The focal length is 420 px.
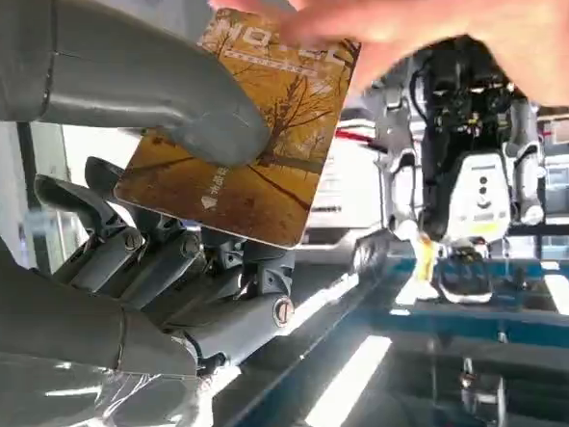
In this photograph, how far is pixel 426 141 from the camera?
6.113 feet

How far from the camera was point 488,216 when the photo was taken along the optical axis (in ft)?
5.723

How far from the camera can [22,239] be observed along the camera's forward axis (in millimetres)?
3356

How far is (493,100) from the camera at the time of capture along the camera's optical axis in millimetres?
1773

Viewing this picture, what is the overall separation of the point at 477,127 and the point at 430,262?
0.606m

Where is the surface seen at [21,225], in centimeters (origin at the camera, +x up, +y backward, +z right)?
(-9.5, -332.5, -219.9)

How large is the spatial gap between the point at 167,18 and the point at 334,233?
699.6 cm

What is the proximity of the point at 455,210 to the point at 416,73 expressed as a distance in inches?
23.83

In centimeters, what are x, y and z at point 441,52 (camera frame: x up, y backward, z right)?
(66.8, -178.4, 64.8)

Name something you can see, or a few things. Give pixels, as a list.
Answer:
- card [291,143]

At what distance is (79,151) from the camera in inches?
117.83

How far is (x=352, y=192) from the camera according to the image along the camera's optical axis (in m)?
7.790

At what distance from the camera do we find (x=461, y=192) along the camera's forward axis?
1736mm

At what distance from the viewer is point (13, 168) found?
3249 mm

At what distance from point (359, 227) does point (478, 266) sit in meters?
5.948
